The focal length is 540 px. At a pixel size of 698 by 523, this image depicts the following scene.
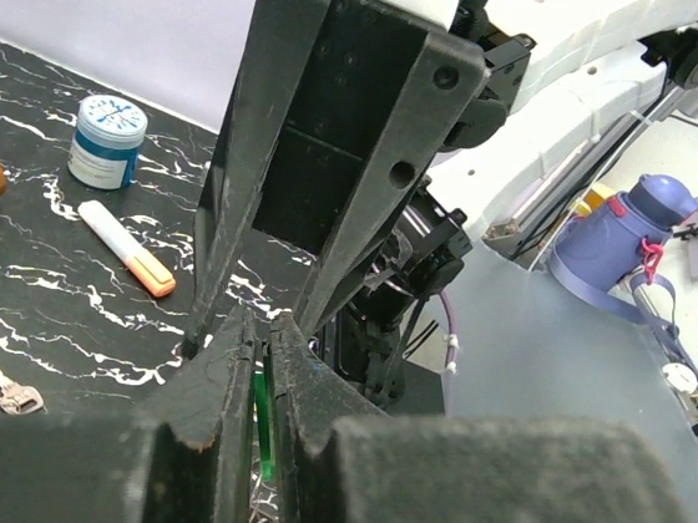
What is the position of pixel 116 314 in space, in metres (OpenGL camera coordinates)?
(-0.188, -0.043, -0.415)

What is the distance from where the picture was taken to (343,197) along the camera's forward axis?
8.29 inches

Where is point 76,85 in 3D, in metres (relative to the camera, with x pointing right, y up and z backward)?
(-0.329, 0.214, -0.609)

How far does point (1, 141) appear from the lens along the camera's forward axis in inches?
19.02

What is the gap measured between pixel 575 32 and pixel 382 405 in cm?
32.6

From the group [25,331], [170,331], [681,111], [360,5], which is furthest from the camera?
[681,111]

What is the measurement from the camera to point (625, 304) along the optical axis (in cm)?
85.8

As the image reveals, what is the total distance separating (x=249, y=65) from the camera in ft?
0.556

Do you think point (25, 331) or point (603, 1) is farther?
point (25, 331)

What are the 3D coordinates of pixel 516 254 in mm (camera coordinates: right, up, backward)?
(244, 11, -842)

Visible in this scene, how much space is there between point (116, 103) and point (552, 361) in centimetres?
57.5

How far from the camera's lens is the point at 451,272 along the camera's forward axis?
0.501m

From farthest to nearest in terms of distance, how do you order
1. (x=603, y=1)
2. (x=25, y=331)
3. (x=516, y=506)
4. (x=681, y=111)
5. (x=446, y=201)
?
(x=681, y=111) > (x=446, y=201) > (x=25, y=331) > (x=603, y=1) > (x=516, y=506)

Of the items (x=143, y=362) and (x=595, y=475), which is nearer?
(x=595, y=475)

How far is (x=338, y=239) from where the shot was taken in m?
0.176

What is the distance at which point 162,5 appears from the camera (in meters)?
0.634

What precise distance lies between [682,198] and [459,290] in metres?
0.334

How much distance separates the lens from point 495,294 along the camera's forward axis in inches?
29.05

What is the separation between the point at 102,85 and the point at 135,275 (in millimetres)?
326

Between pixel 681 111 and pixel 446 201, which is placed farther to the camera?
pixel 681 111

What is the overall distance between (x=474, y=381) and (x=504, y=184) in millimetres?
225

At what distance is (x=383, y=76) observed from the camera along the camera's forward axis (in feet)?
0.603

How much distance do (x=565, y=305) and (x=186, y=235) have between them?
555mm
